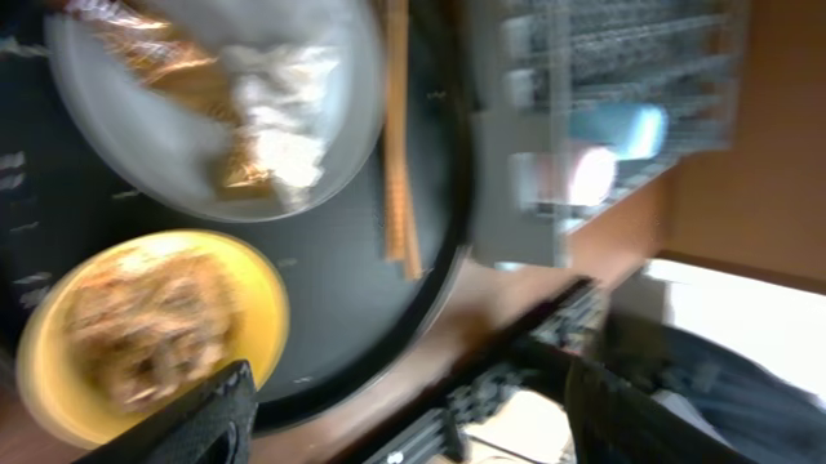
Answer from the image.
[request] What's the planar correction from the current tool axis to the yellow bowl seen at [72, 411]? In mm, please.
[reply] 175 mm left / 104 mm down
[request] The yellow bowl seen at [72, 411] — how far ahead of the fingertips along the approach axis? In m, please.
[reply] 0.080 m
